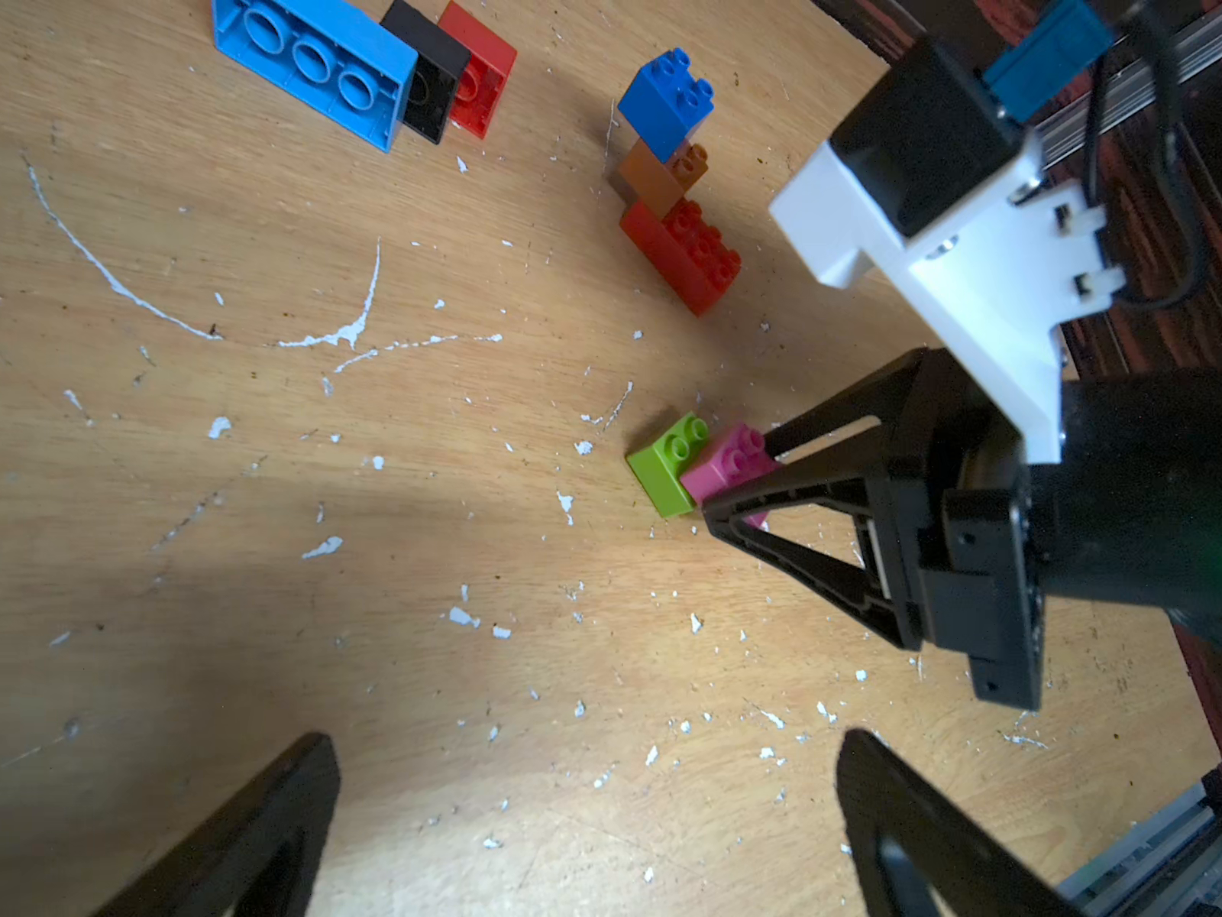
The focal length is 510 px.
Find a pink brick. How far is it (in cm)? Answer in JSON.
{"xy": [733, 460], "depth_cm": 19.9}
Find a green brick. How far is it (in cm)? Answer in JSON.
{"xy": [667, 456], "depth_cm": 21.4}
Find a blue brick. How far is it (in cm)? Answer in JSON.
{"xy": [315, 46], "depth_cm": 18.3}
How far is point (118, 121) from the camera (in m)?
0.167
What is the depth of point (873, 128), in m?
0.111
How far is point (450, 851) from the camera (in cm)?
15.6
